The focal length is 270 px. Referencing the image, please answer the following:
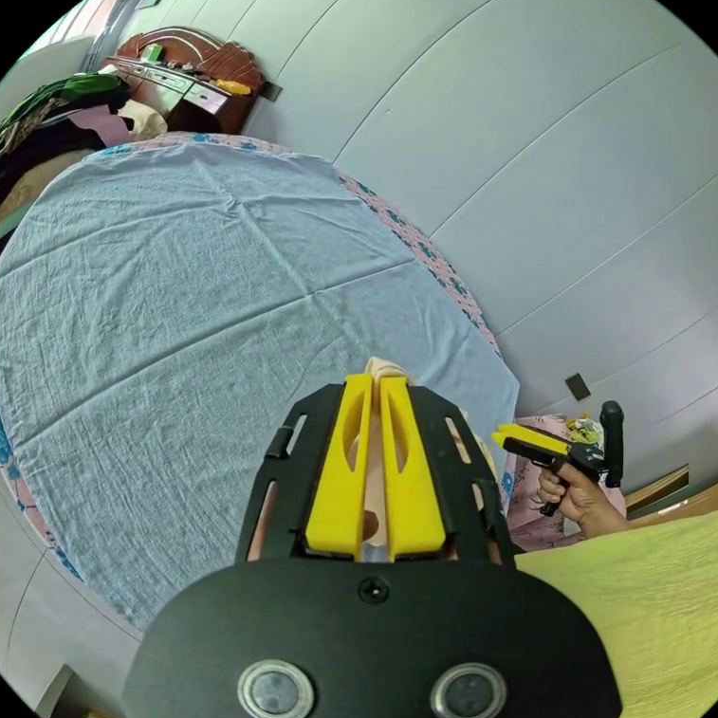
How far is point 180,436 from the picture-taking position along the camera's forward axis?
312 mm

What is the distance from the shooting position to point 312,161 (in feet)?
3.314

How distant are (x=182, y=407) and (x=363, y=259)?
26.63 inches

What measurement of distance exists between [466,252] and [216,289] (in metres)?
1.303

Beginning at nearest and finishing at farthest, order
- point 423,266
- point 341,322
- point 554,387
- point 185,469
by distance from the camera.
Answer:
1. point 185,469
2. point 341,322
3. point 423,266
4. point 554,387

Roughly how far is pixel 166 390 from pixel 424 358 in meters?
0.618

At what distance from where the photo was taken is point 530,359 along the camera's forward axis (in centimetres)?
149.1

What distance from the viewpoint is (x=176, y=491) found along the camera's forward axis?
27.1cm

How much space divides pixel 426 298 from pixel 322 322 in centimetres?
50.0

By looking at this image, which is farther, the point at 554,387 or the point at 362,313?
the point at 554,387

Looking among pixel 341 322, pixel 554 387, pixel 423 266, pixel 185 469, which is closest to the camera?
pixel 185 469

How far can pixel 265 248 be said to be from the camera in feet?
1.955

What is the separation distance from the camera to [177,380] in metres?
0.349

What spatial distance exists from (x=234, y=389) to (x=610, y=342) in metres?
1.859

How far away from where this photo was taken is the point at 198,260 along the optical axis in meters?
0.473

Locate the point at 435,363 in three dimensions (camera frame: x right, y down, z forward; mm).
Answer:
(223, 12, 759)

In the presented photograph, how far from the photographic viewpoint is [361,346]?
23.95 inches

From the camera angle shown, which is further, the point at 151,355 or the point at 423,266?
the point at 423,266

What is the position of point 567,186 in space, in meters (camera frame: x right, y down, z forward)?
(0.968, -0.851, 0.882)

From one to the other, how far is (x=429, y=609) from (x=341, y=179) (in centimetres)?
146.2

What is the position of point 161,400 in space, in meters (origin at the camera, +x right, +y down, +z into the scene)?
(-0.282, 0.053, 0.320)

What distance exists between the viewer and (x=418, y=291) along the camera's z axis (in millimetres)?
923

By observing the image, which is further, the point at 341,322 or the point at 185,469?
the point at 341,322
